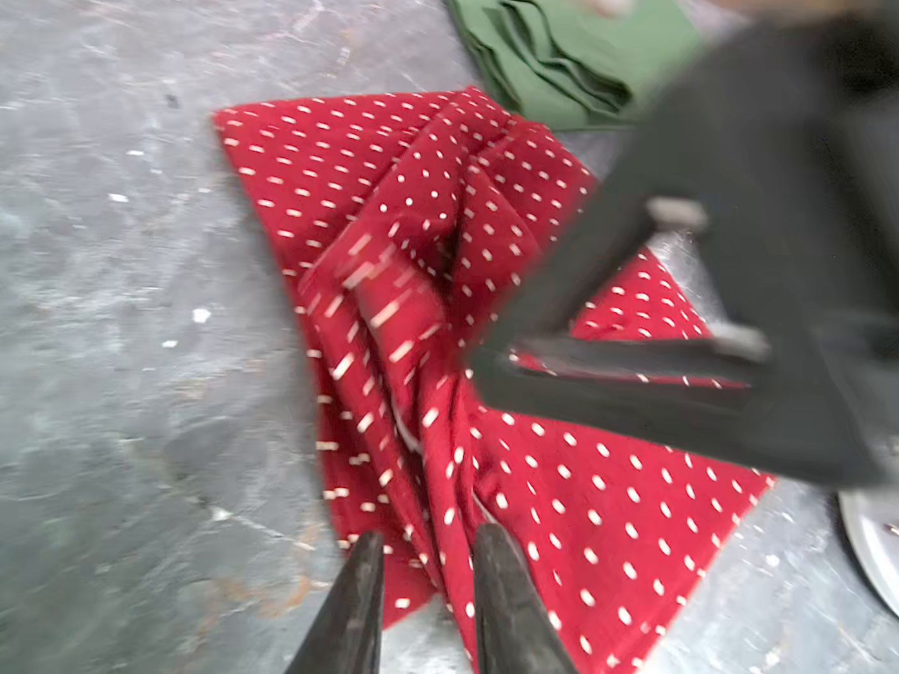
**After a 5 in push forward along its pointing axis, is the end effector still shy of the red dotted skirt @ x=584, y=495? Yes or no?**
no

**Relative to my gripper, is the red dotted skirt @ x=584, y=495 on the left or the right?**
Pretty sure it's right.

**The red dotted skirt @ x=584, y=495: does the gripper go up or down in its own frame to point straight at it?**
It's down.

